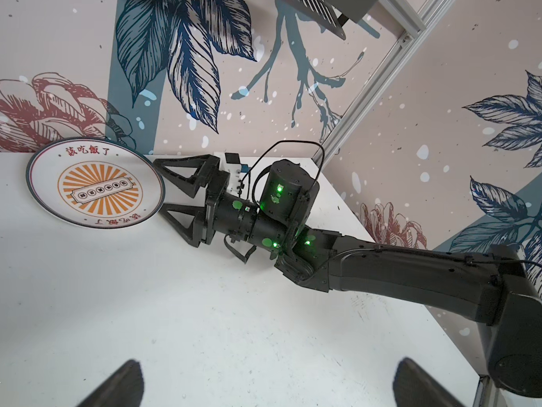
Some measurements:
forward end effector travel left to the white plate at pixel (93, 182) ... 331 mm.
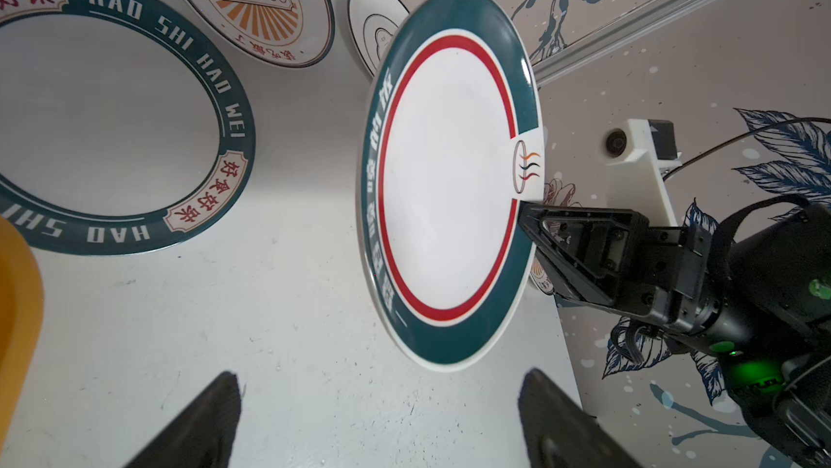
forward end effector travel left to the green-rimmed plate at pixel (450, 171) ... 101 mm.
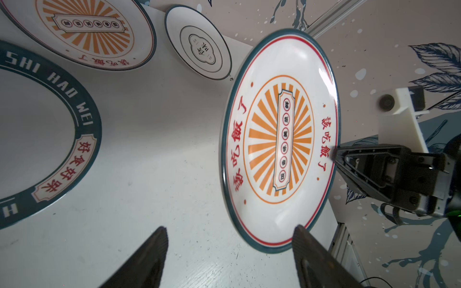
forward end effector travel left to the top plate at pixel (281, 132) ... 80 mm.
